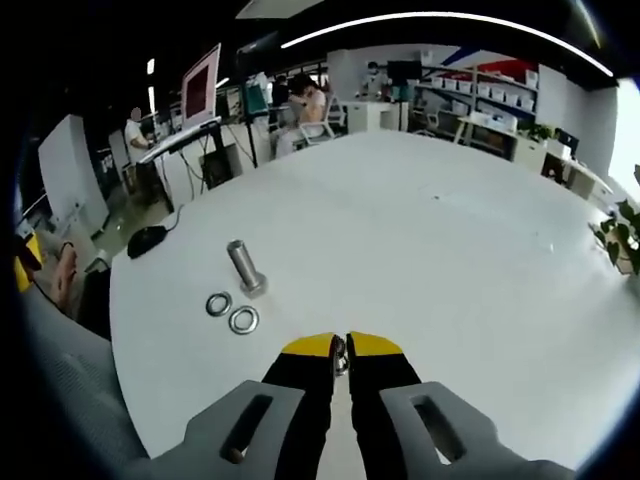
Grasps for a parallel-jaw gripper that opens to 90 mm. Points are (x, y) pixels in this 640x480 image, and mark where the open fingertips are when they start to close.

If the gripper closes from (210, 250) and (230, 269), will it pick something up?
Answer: No

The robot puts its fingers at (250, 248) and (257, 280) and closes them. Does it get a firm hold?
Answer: Yes

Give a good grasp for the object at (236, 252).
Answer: [[231, 274], [260, 263]]

